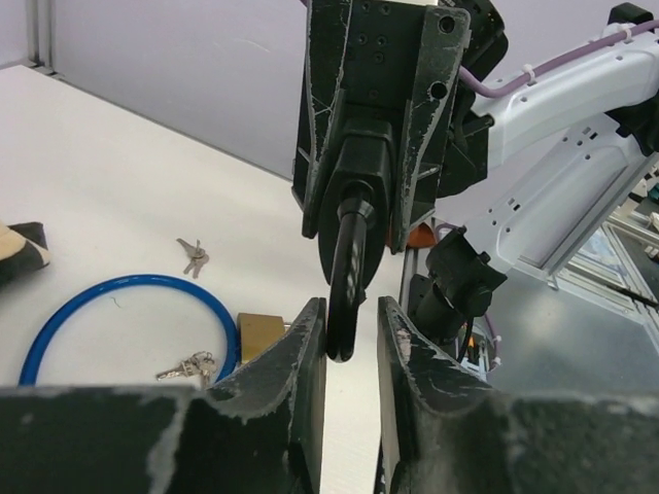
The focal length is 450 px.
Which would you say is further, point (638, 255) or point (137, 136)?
point (638, 255)

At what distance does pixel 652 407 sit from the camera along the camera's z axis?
32 mm

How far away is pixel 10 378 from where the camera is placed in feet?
1.258

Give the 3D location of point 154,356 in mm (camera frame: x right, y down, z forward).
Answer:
(-169, 107, 443)

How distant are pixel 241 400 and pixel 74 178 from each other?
624 mm

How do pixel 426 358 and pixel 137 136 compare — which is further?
pixel 137 136

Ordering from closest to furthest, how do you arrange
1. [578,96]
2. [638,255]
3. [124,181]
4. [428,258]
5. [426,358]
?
[426,358], [578,96], [428,258], [124,181], [638,255]

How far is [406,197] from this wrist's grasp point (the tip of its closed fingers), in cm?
5.4

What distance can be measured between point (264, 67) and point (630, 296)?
0.871 m

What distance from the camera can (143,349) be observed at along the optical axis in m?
0.444

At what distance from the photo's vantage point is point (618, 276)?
960 mm

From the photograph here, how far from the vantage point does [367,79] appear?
228 mm

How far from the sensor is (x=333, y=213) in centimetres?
16.6

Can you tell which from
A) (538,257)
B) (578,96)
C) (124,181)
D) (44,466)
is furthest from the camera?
(538,257)

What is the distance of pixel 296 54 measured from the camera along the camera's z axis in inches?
29.27

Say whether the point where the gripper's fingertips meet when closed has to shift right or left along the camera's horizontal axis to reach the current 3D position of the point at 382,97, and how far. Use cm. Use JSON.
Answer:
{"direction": "right", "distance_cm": 2.0}

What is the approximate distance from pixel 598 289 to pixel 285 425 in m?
1.000

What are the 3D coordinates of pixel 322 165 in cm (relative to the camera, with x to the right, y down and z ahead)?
(-0.3, -3.4, 18.5)

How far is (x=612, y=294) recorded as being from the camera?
0.878 metres

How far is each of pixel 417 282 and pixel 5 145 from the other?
1.914 ft

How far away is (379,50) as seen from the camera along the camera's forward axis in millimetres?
223

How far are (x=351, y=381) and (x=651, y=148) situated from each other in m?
0.395

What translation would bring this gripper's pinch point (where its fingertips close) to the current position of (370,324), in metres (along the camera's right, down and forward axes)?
(0.045, 0.082, 0.428)

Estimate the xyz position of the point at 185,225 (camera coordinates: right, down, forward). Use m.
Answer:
(-0.188, -0.028, 0.600)

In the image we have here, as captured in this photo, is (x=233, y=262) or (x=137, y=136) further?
(x=137, y=136)

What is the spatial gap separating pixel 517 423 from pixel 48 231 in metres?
0.584

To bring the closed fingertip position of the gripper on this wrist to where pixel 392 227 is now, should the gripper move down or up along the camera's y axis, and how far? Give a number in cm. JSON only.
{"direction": "up", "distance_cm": 2.7}
